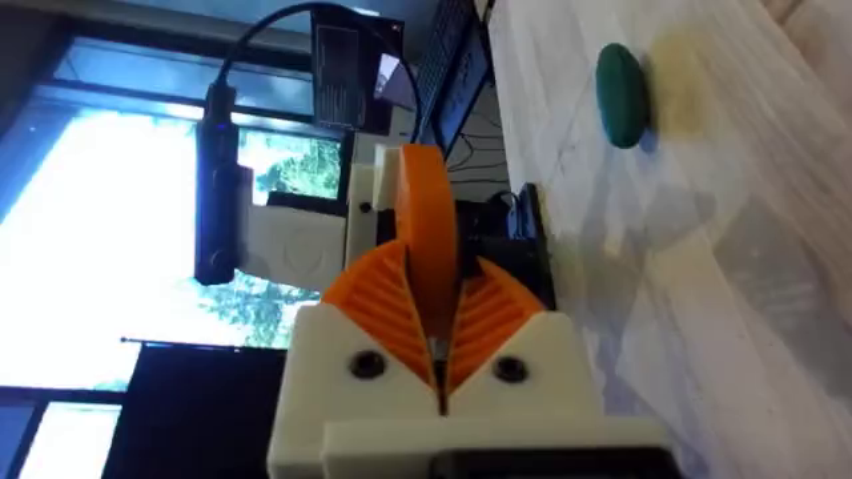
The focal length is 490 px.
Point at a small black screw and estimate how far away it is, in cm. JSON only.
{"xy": [368, 365], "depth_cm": 14.5}
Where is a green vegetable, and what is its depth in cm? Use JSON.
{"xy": [619, 75], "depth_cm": 34.8}
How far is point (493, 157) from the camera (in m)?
2.84
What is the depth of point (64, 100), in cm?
307.2
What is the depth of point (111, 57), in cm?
313.7
